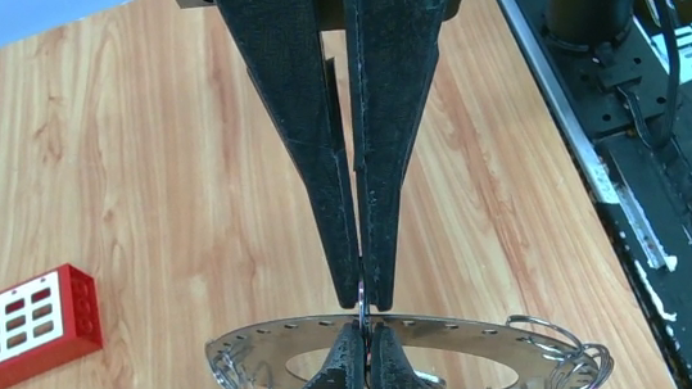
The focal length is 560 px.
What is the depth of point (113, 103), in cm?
52.4
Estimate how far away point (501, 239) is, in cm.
39.1
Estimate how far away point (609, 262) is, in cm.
36.9
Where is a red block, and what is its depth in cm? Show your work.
Pixel: (30, 328)
Edges: (7, 289), (42, 372)
Size in the image = √((42 − 7)² + (372 − 289)²) = 90 px
Actual size ≈ 6.8 cm
Depth = focal length × actual size / size in the image = 560 × 6.8 / 90 = 42.3 cm
